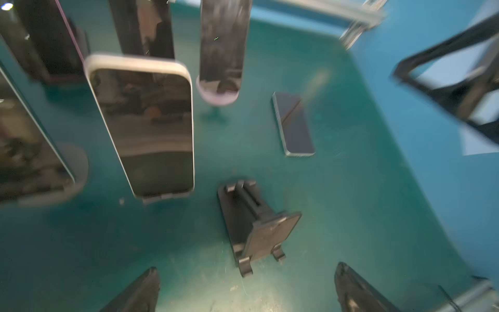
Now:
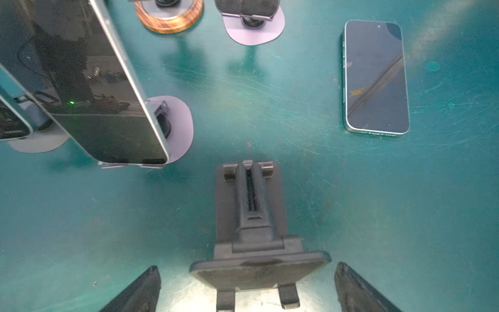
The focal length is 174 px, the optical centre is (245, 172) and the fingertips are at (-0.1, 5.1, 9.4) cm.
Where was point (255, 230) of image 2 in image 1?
[265, 213]
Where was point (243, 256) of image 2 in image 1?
[267, 224]
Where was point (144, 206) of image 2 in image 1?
[169, 227]
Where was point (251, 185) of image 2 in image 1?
[249, 194]
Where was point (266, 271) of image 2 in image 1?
[278, 227]
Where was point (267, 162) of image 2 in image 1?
[252, 180]
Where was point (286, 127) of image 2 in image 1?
[253, 157]
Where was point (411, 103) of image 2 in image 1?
[313, 137]
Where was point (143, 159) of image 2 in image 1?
[174, 188]
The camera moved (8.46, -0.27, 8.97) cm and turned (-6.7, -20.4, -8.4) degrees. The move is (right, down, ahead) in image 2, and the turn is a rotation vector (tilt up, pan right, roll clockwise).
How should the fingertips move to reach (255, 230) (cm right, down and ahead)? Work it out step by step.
Match in image 1: (265, 213)
Lens distortion: small
Corrected for the turn = (265, 213) rotated by (6.7, 20.4, 8.4) degrees = (326, 203)
Shift in x = 326 - 255 = 71 px
Pixels from centre = 326 - 245 = 81 px
Depth = (focal length * move right - pixels from centre * move ahead) / shift = (174 * 8.46 - 81 * 8.97) / 71 = (1472.04 - 726.57) / 71 = 745.47 / 71 = 10.5 cm
Right of the camera ≈ 0.6 cm
Down from the camera ≈ 3.2 cm
Offset = (right, down, depth) - fingertips = (0.6, 3.2, 10.5) - (-0.1, 5.1, 9.4) = (0.7, -1.9, 1.1) cm
Between the fingers? no
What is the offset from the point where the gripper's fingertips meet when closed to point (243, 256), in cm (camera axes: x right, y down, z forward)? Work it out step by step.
Match in image 1: (267, 224)
Lens distortion: small
Corrected for the turn = (267, 224) rotated by (6.7, 20.4, 8.4) degrees = (327, 214)
Shift in x = 327 - 243 = 84 px
Pixels from centre = 327 - 245 = 82 px
Depth = (focal length * move right - pixels from centre * move ahead) / shift = (174 * 8.46 - 82 * 8.97) / 84 = (1472.04 - 735.54) / 84 = 736.5 / 84 = 8.8 cm
Right of the camera ≈ -0.1 cm
Down from the camera ≈ 3.9 cm
Offset = (right, down, depth) - fingertips = (-0.1, 3.9, 8.8) - (-0.1, 5.1, 9.4) = (0.0, -1.2, -0.6) cm
Between the fingers? maybe
